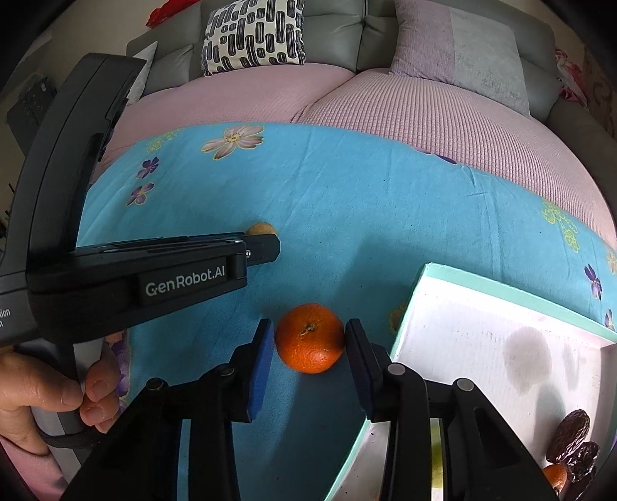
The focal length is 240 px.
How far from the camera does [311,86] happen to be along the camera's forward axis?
17.44 inches

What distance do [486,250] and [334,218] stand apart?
0.131 m

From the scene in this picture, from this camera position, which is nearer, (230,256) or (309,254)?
(230,256)

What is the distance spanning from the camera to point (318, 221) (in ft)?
0.603

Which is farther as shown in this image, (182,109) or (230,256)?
(182,109)

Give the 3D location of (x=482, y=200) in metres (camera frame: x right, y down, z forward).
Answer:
(0.172, -0.063, 0.180)

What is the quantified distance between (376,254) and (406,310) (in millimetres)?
62

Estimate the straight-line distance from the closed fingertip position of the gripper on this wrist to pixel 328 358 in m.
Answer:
0.022

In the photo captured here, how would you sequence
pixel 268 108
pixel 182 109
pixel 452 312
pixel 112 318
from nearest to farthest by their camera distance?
pixel 112 318 < pixel 452 312 < pixel 268 108 < pixel 182 109

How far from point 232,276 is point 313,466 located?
0.114m

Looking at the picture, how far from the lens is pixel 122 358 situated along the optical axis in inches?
5.27

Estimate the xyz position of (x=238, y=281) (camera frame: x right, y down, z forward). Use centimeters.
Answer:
(-2.7, 0.7, 9.1)

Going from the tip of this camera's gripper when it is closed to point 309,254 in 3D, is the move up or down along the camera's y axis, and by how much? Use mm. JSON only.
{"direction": "up", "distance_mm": 44}

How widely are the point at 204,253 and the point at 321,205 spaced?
13.5 cm

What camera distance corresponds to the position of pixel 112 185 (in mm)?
263

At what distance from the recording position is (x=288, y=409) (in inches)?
4.59

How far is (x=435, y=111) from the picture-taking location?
28.5 centimetres

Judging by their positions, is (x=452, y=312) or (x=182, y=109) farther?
(x=182, y=109)

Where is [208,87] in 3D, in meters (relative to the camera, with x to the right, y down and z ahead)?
(-0.278, -0.499, 0.480)

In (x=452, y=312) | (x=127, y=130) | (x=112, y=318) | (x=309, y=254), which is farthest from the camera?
(x=127, y=130)

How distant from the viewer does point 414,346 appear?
0.413 ft

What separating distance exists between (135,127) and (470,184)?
2.651 feet

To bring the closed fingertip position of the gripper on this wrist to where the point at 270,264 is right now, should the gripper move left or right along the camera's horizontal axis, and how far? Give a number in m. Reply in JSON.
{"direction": "left", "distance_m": 0.028}

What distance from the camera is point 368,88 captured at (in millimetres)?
363

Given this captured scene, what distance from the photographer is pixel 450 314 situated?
13.2cm

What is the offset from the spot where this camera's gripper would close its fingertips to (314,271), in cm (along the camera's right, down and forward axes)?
(0.4, -3.2, 3.4)

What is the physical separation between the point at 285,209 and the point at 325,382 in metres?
0.137
